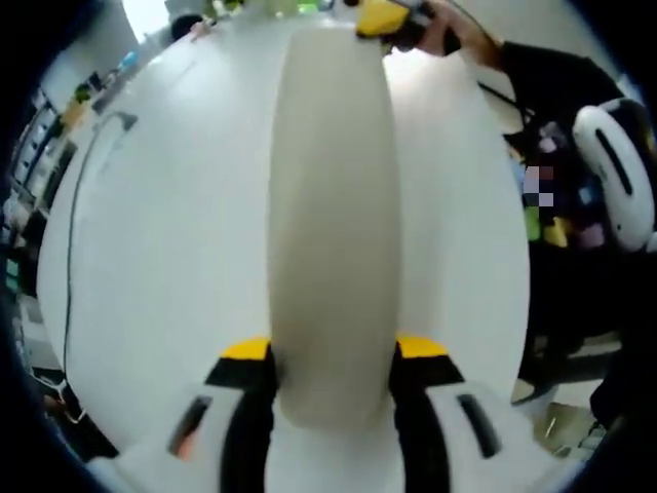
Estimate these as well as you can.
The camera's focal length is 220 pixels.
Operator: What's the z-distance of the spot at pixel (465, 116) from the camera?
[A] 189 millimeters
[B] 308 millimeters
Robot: A
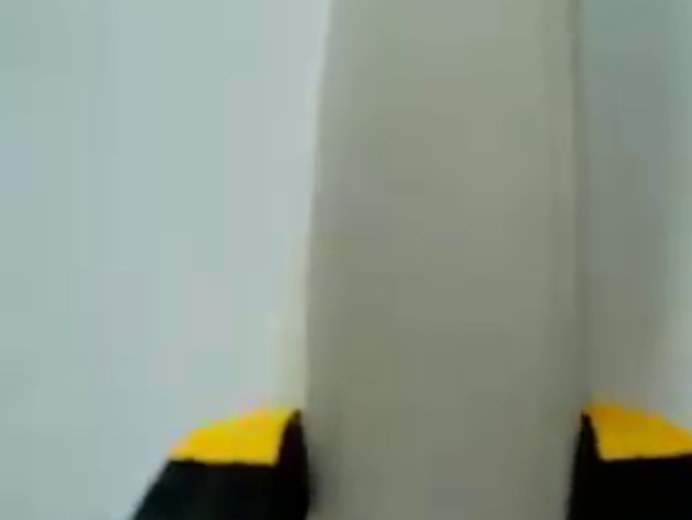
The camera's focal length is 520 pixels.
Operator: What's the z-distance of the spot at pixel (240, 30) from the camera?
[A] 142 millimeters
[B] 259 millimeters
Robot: A
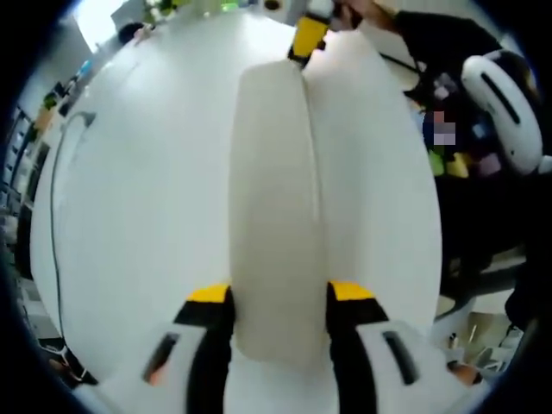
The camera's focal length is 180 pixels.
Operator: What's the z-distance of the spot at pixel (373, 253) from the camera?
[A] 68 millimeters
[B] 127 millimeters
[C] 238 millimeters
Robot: B
